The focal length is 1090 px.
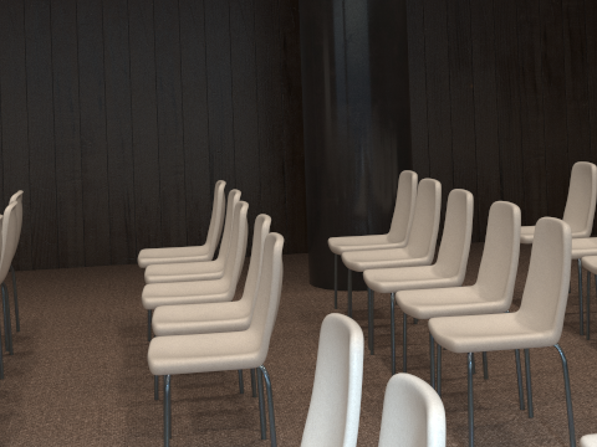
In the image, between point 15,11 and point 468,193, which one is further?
point 15,11

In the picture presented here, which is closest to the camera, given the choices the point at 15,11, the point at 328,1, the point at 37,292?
the point at 328,1

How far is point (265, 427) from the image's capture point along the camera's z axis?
4.80m

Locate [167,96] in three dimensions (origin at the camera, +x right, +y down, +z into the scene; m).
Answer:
(-1.11, -1.08, 9.17)

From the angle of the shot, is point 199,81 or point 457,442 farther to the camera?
point 199,81

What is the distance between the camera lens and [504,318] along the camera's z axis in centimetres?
478

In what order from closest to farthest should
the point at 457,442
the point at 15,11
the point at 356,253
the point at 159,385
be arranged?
1. the point at 457,442
2. the point at 159,385
3. the point at 356,253
4. the point at 15,11

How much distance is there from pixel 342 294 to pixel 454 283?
216cm

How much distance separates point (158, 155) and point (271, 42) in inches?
53.7

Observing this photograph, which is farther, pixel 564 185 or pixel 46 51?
pixel 564 185

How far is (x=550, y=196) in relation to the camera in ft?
32.2

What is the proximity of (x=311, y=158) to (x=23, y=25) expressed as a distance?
2.84 metres

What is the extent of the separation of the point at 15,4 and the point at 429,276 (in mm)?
4761

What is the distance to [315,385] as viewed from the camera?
10.2 ft

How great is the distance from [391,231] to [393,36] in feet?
4.79

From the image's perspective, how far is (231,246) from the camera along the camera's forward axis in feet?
19.1

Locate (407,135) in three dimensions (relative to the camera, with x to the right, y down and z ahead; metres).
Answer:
(0.79, -0.64, 7.90)

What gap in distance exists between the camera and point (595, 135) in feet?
32.2

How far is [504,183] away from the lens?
9.74 metres

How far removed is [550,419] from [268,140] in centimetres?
487

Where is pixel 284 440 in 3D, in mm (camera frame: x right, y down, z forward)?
(-61, 901, 4791)

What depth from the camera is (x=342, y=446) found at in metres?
2.74

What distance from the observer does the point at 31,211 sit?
29.9 ft
